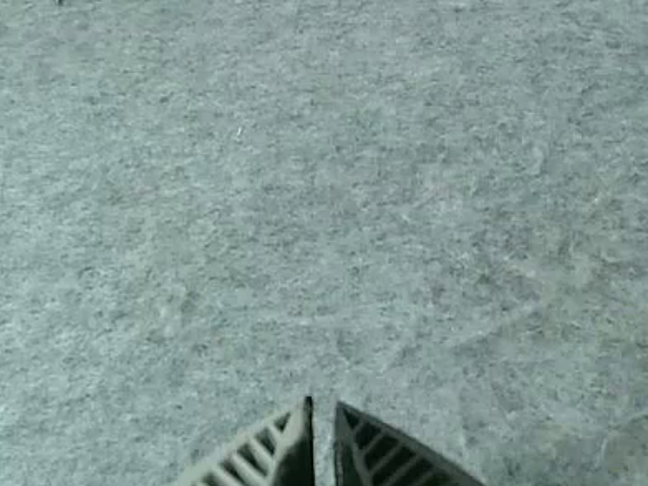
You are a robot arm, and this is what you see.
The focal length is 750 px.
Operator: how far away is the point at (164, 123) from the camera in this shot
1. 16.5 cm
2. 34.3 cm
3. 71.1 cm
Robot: 2
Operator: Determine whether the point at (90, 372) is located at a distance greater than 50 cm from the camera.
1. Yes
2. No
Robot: 2
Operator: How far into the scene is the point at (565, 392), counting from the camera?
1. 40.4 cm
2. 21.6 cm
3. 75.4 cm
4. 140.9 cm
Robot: 2
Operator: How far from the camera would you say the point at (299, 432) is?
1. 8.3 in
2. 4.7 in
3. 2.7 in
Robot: 2
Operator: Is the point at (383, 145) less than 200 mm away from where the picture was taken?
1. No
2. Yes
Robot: 1
